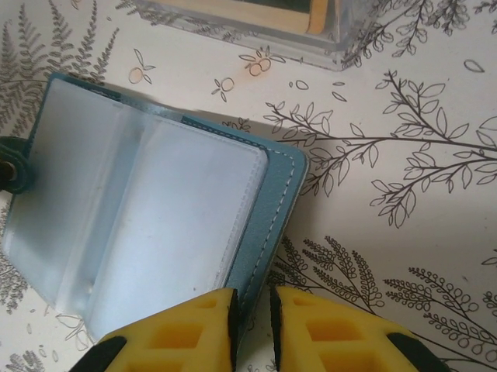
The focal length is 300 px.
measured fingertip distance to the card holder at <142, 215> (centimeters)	5.2
